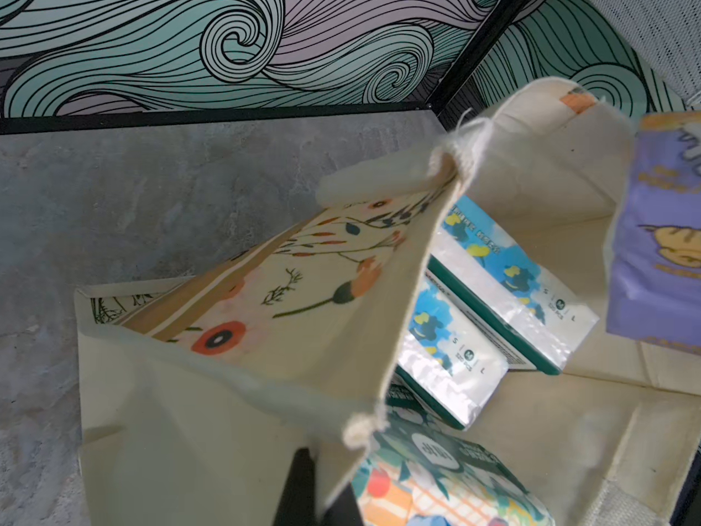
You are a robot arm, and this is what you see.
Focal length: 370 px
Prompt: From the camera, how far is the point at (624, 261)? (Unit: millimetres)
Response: 182 mm

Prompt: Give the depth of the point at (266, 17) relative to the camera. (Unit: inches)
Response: 18.6 in

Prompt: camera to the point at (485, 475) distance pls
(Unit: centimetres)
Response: 19.9 cm

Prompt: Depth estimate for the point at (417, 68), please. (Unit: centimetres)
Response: 72.9 cm

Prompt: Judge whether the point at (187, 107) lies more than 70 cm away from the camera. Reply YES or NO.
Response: NO

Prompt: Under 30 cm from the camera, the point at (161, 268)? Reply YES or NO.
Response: NO

